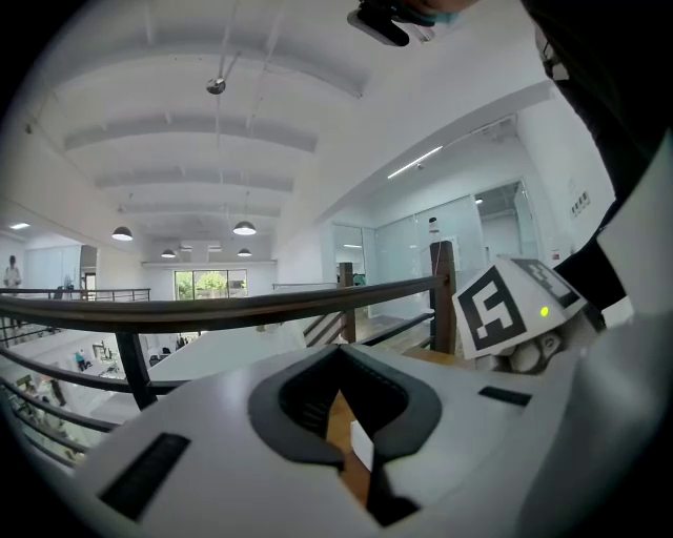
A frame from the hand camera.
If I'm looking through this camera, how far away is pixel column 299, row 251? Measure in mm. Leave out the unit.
4162
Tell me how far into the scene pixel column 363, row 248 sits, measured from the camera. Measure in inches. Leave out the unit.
156.3
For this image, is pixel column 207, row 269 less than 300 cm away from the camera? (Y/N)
N
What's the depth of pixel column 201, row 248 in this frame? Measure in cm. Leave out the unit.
458.1
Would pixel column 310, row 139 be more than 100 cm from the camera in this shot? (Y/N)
Y
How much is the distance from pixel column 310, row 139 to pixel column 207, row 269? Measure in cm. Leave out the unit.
536.1
